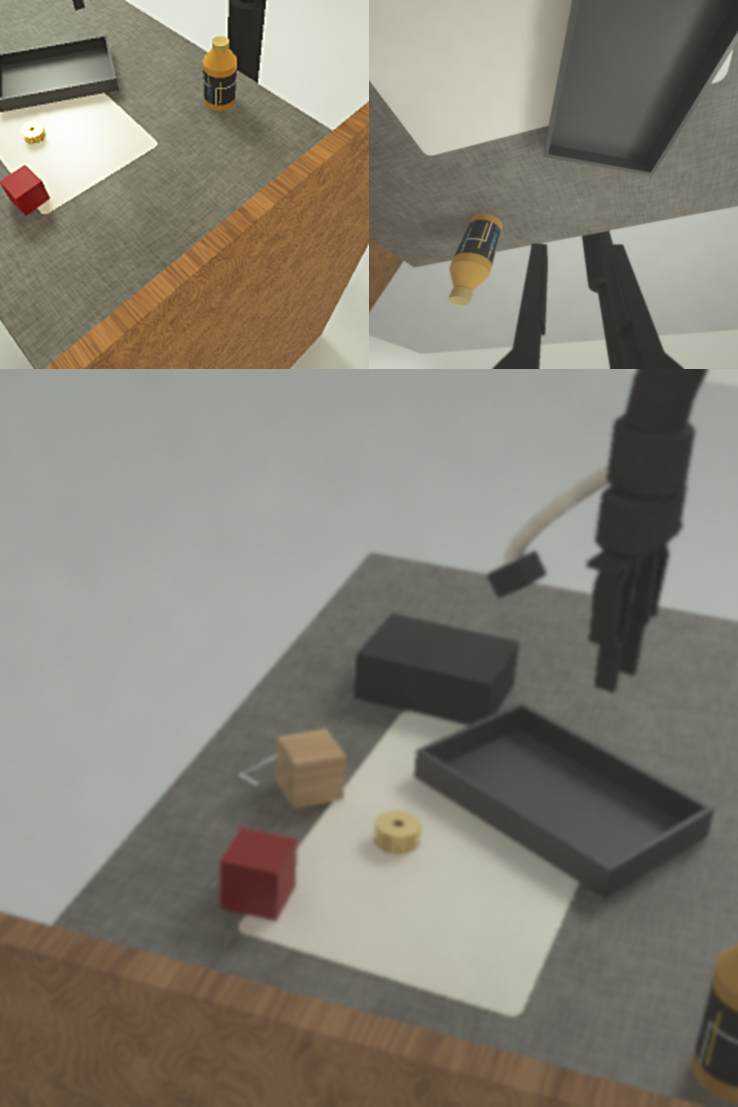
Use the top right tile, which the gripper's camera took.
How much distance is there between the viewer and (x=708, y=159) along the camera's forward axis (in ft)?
0.943

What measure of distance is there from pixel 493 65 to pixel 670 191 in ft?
1.046

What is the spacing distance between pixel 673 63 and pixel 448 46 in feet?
0.793

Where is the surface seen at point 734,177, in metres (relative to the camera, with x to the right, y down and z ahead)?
(0.285, -0.011, 0.307)

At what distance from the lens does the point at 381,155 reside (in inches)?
11.31

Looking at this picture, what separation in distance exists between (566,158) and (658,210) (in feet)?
0.711

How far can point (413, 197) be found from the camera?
33.9 centimetres

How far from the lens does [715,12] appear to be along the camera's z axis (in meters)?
0.185

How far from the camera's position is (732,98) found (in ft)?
0.772

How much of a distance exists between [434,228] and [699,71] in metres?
0.486

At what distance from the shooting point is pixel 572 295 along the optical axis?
238.8 centimetres

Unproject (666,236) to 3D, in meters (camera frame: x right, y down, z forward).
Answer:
(0.970, 0.447, 1.663)

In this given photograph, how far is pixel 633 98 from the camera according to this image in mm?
231

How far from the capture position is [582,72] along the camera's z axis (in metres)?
0.216

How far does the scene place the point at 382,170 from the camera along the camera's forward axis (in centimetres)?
30.3

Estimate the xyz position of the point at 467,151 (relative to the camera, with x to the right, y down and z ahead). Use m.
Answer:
(-0.126, -0.048, 0.282)
